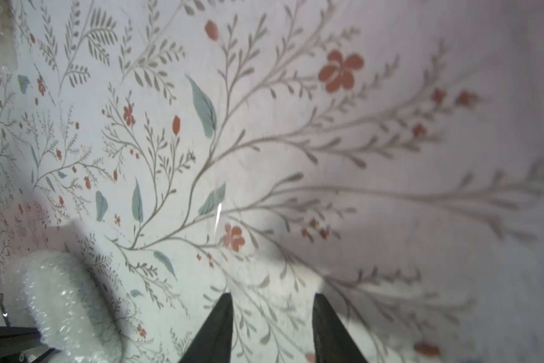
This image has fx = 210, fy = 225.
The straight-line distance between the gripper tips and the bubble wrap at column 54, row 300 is 8.9 inches.
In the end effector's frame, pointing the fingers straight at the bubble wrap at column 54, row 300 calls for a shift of 7.8 inches left and 3.3 inches down.
